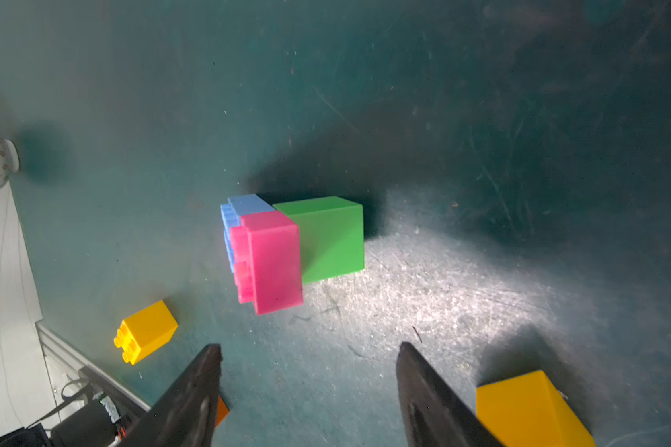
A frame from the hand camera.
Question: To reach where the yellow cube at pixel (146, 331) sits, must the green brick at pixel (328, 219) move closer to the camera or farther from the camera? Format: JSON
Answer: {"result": "farther"}

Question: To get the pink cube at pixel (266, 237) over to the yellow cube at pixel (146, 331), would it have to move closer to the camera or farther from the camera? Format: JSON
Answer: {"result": "farther"}

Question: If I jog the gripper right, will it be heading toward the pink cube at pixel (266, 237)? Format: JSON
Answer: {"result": false}

